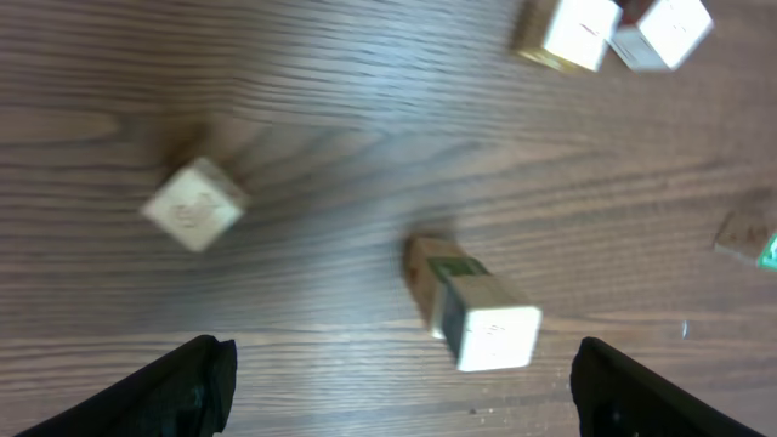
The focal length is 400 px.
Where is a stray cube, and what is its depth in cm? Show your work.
Location: (198, 204)
Opposite edges: (169, 180), (222, 232)
Size in pixels = √((222 − 169)² + (232 − 180)²) = 74 px
Real size ≈ 3.1 cm
Distance = focal length × real size ÷ size in pixels = 400 × 3.1 ÷ 74 = 16.8 cm
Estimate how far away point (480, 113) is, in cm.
22.0
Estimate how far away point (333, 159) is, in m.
0.212
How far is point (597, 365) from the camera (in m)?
0.077
